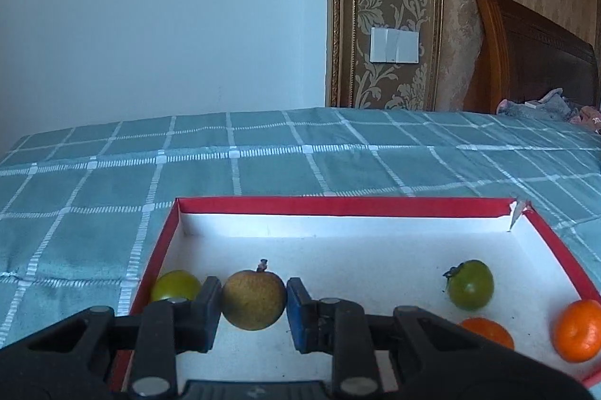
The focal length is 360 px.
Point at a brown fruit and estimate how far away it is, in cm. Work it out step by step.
Pixel: (254, 297)
Edges: (239, 271), (267, 326)
Size in the image = √((267 − 239)² + (326 − 271)²) = 62 px
Actual size ≈ 2.5 cm
Depth = focal length × actual size / size in the image = 360 × 2.5 / 62 = 14.5 cm
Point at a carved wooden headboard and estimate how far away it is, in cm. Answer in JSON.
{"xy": [528, 57], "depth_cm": 99.4}
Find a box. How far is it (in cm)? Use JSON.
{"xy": [380, 254], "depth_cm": 26.2}
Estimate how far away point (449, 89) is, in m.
1.028
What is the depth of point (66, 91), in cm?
65.5
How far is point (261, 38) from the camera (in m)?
0.759
